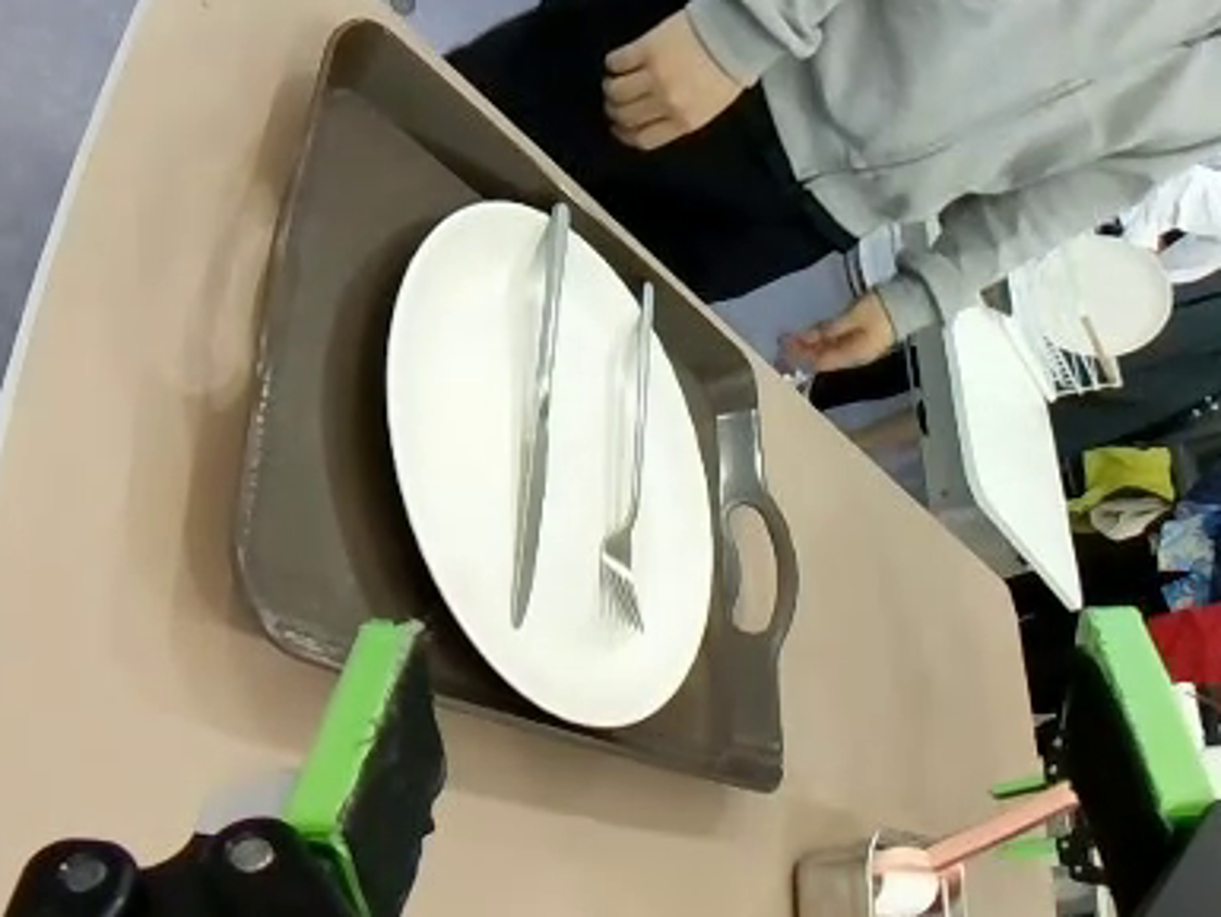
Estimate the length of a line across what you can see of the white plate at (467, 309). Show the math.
Real size: about 25.0 cm
Edges: (479, 208), (620, 725)
Size in the image = sqrt((620 - 479)^2 + (725 - 208)^2) = 536 px
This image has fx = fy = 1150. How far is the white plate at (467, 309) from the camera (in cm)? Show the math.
Distance = focal length * real size / size in the image = 1150 * 25.0 / 536 = 53.6 cm
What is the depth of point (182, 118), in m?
0.406
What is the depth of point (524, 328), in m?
0.549
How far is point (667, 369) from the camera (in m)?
0.654
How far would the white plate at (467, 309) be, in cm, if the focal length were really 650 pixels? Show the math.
Distance = focal length * real size / size in the image = 650 * 25.0 / 536 = 30.3 cm
